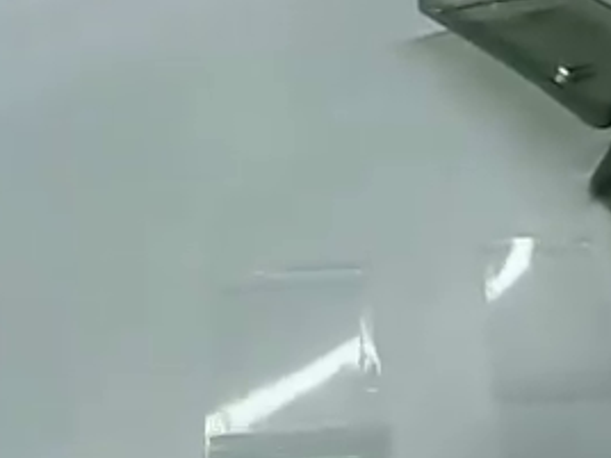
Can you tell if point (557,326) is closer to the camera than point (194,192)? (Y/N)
Y
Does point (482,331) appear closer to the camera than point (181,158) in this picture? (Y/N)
Y
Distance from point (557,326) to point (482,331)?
1.2 in
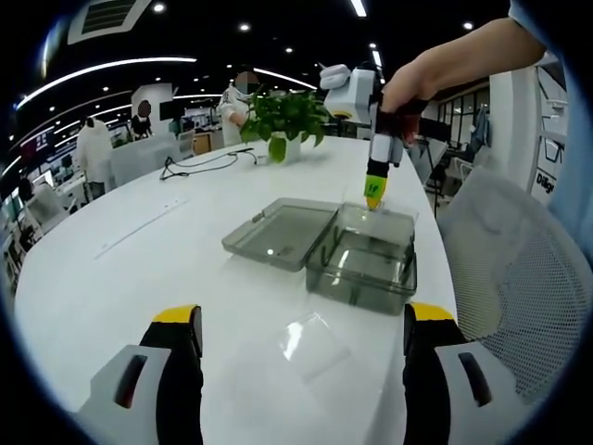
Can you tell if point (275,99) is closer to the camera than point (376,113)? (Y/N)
N
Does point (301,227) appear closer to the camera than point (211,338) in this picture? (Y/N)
N
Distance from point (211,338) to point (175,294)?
3.3 in
